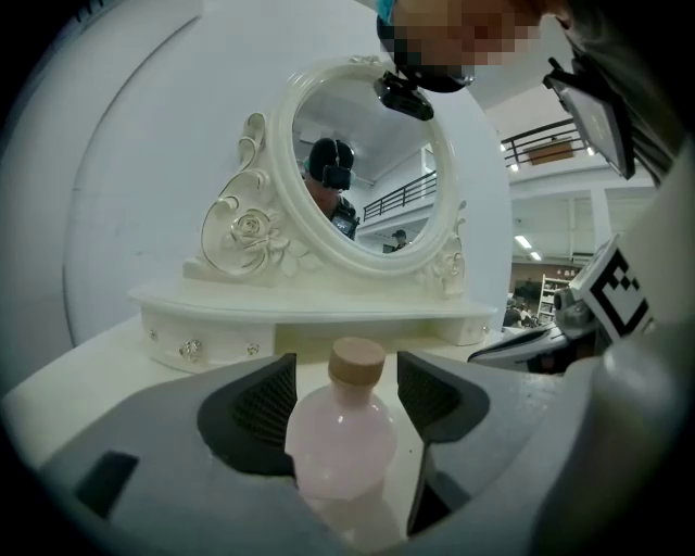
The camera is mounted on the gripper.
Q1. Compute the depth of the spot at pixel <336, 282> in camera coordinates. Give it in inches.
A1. Measured from the camera, the spot at pixel <336, 282> is 12.5 inches away.

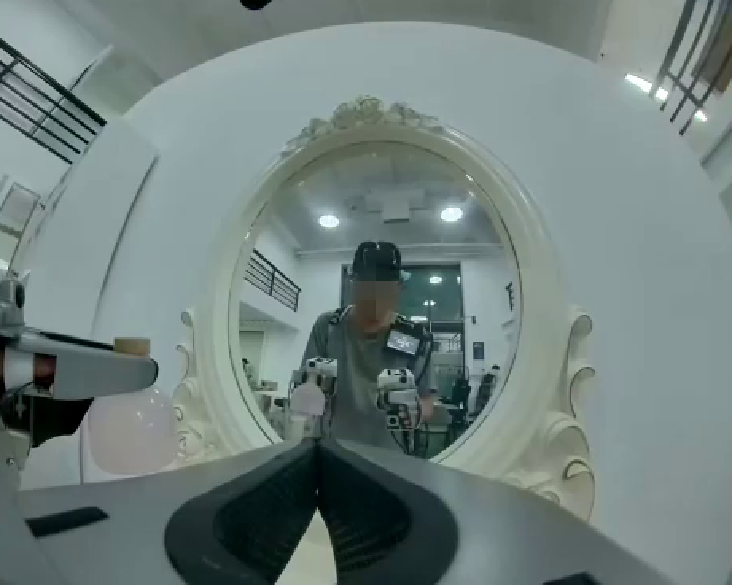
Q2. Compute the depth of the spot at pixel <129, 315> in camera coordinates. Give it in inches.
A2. Measured from the camera, the spot at pixel <129, 315> is 17.2 inches away.

